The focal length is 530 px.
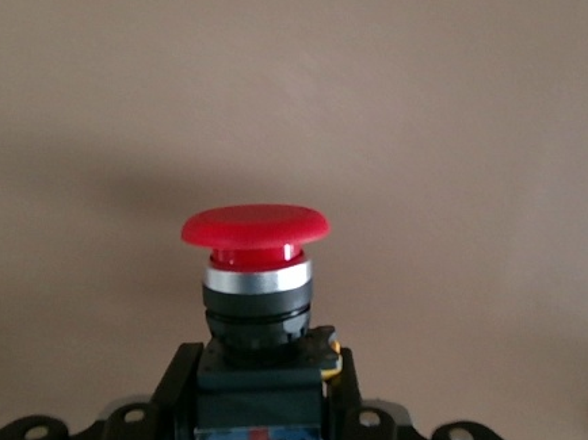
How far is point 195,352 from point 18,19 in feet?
1.022

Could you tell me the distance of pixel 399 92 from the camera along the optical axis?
385 mm

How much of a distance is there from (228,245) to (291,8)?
11.19 inches

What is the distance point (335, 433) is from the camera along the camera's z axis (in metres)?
0.125

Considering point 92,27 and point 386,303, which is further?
point 386,303

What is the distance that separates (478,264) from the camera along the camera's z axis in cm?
41.5

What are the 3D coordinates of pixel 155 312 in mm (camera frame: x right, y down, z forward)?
(-104, 68, 398)

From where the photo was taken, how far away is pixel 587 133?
1.326 ft

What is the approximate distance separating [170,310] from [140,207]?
81mm

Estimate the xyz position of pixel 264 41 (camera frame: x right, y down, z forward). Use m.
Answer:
(-0.021, -0.129, 0.370)

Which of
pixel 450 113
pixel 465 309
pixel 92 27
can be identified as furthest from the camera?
pixel 465 309

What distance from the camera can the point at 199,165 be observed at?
1.253 ft

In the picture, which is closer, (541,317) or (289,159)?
(289,159)

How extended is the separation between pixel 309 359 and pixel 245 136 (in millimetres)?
264

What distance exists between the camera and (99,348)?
39.9cm

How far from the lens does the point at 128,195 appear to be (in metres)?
0.381

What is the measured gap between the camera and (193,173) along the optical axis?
38.3 cm
